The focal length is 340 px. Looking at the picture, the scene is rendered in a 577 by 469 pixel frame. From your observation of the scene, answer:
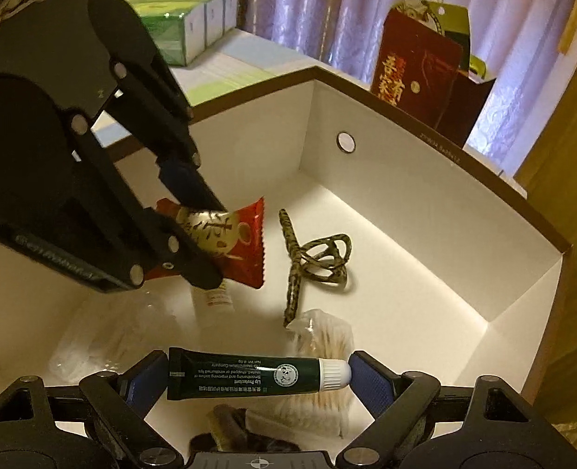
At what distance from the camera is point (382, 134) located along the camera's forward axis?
0.846 ft

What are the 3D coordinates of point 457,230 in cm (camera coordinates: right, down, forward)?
(13.2, -0.6, 24.9)

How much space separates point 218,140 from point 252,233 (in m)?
0.10

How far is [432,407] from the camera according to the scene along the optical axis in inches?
3.17

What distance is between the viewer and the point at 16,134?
2.88 inches

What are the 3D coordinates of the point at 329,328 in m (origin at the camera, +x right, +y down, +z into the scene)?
(0.027, 0.060, 0.216)

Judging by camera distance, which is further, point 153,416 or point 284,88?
point 284,88

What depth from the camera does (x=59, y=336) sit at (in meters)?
0.20

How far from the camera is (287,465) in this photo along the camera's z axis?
4.9cm

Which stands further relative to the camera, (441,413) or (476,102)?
(476,102)

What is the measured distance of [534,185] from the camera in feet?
1.32

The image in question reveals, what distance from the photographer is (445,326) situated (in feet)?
0.85

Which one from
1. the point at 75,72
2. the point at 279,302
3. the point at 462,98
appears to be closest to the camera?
the point at 75,72

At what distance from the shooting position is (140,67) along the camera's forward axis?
13.4cm

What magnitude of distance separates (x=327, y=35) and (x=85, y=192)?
4.956 feet

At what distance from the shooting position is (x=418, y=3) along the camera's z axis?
0.878ft

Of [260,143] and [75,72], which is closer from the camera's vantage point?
[75,72]

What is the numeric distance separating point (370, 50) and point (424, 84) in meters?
1.17

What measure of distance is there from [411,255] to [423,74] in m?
0.17

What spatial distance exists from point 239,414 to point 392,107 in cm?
22.9

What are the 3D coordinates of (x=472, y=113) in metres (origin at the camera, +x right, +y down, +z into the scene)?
(0.187, -0.125, 0.302)

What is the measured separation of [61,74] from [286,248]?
0.22 metres

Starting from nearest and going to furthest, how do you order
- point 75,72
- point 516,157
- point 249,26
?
point 75,72, point 516,157, point 249,26
